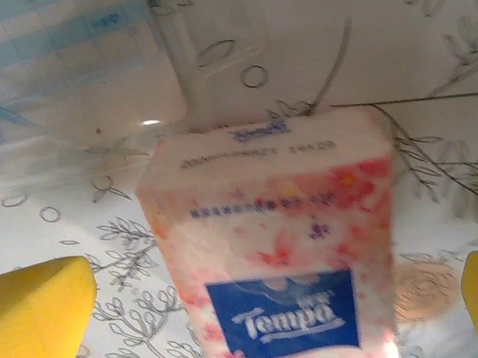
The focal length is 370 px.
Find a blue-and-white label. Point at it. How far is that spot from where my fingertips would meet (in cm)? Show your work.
Where the fingertips would meet: at (278, 271), depth ~ 9.3 cm
Blue-and-white label: at (293, 314), depth ~ 8.5 cm
Forward = object depth - fingertip depth = 8.5 - 9.3 = -0.8 cm
Right of the fingertips ~ 0.3 cm
Down from the fingertips ~ 0.7 cm
Straight-line distance = sqrt(forward**2 + right**2 + down**2) = sqrt((-0.8)**2 + 0.3**2 + 0.7**2) = 1.1 cm
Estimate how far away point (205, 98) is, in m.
0.10
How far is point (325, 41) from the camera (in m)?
0.09
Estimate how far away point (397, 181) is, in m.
0.10
